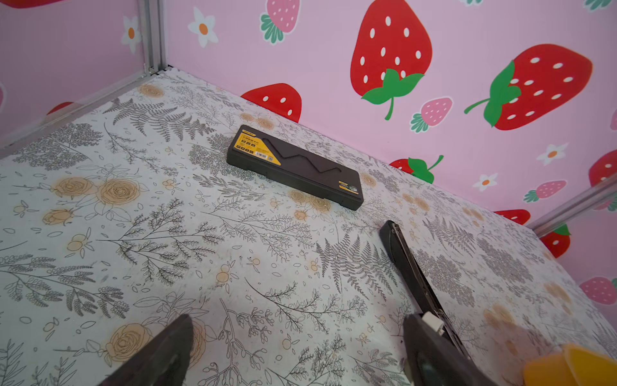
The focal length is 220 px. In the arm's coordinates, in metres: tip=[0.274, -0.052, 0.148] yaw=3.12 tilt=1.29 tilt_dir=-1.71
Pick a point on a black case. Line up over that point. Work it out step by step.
Black case: pixel (305, 170)
Where the gripper would land: (239, 384)
Error right in the picture ≈ 0.058 m
Error up in the picture ≈ 0.276 m
Picture right, in the arm's axes = (cos(yaw), sin(yaw)) = (cos(3.12), sin(3.12)) = (-1.000, 0.022)
Picture up, in the arm's axes = (-sin(yaw), cos(yaw)) = (-0.022, -1.000)
Move = error right × picture right + error up × picture up = 0.058 × (-1.000, 0.022) + 0.276 × (-0.022, -1.000) = (-0.064, -0.275) m
Target = tip + move = (0.274, -0.052) + (-0.064, -0.275) = (0.210, -0.327) m
Distance to move = √((-0.064)² + (-0.275)²) = 0.282 m
Lined up to begin with (within 0.02 m)? 0.282 ≥ 0.02, so no
